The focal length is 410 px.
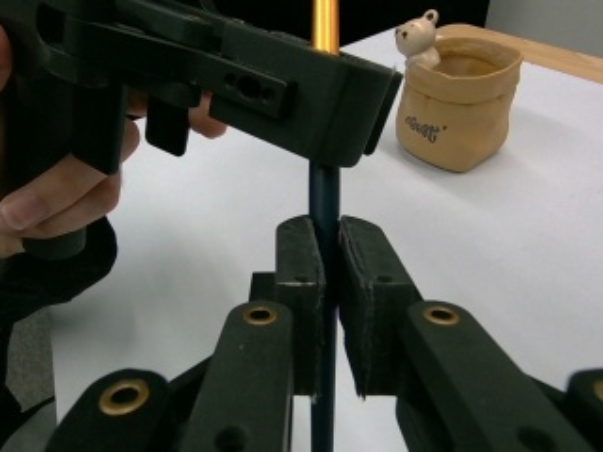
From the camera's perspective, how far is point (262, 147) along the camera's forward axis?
0.382 m

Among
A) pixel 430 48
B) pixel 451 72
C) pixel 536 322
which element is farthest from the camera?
pixel 451 72

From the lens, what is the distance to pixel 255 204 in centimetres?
31.9

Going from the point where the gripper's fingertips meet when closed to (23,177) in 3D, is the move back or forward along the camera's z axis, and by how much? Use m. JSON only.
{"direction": "forward", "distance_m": 0.050}

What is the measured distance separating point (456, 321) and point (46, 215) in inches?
6.06

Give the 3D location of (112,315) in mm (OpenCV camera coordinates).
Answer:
(-120, 57, 255)

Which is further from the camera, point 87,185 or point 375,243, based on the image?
point 87,185

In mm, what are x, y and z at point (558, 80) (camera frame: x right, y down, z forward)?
(248, -141, 400)

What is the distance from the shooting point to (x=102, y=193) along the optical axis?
17.0 cm

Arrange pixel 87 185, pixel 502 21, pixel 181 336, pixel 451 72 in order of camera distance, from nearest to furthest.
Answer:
pixel 87 185, pixel 181 336, pixel 451 72, pixel 502 21

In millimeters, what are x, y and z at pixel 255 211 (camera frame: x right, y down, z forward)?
(-35, -11, 312)

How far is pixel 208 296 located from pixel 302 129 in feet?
0.607

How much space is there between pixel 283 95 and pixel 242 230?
215 millimetres

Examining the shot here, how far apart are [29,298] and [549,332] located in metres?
0.267

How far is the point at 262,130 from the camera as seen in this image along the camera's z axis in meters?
0.099

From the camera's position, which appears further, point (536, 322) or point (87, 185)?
point (536, 322)

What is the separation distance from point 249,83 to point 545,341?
197 millimetres

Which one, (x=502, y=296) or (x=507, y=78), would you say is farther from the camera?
(x=507, y=78)

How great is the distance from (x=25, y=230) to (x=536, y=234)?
0.278m

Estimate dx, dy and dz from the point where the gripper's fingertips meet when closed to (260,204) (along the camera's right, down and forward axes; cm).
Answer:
(-3.7, -2.5, 20.5)

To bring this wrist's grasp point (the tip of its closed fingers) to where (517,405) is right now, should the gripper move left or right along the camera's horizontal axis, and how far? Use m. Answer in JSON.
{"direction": "right", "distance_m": 0.020}

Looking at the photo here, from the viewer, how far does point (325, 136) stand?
93 mm

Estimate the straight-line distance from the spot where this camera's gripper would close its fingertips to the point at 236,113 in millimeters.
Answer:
44

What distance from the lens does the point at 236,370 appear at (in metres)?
0.055

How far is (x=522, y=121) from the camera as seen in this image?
356mm

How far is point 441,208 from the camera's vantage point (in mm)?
289

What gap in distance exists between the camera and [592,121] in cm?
34.2
